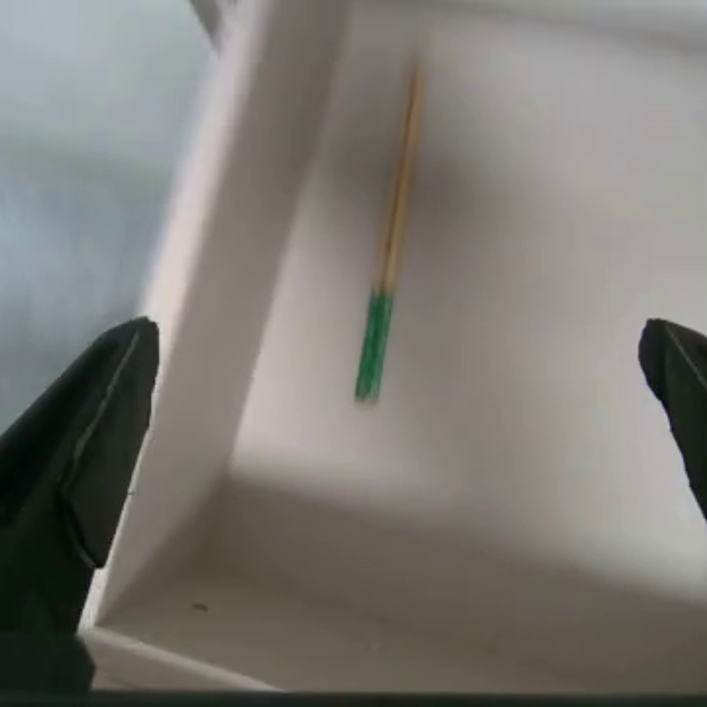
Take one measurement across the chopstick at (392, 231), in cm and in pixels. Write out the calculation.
Actual size ~ 23.3 cm
Opposite edges: (365, 404), (420, 62)
Size in the image = sqrt((420 - 365)**2 + (404 - 62)**2) = 346 px
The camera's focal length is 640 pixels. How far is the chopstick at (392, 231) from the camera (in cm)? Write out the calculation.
Depth = focal length * actual size / size in the image = 640 * 23.3 / 346 = 43.1 cm
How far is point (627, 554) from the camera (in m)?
0.389
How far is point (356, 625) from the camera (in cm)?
38.1
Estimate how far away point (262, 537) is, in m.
0.414
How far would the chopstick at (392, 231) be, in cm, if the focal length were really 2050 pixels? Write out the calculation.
Depth = focal length * actual size / size in the image = 2050 * 23.3 / 346 = 138.0 cm
